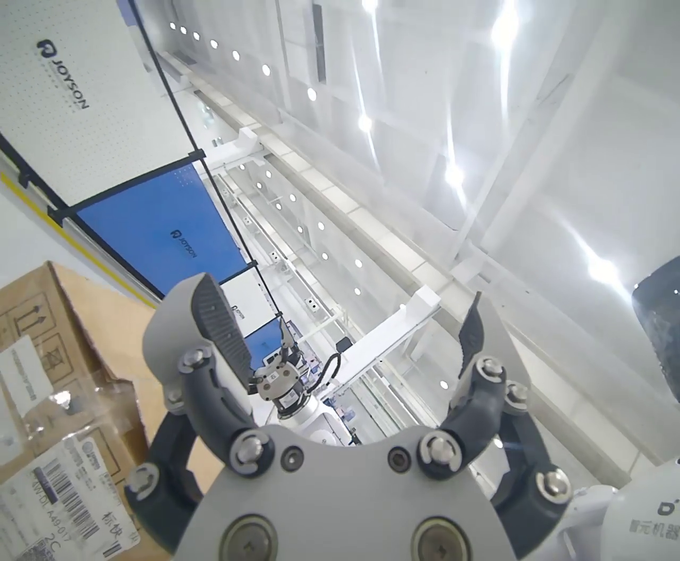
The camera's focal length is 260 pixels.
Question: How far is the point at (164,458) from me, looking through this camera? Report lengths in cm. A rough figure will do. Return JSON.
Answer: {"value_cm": 7}

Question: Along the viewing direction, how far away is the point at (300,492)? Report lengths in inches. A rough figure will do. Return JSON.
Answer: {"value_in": 2}

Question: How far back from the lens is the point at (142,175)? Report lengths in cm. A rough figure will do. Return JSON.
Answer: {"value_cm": 192}

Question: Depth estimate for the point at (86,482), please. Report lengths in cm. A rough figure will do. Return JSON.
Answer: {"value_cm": 15}

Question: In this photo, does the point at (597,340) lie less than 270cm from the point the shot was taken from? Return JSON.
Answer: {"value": false}

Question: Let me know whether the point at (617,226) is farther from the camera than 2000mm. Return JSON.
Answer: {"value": true}

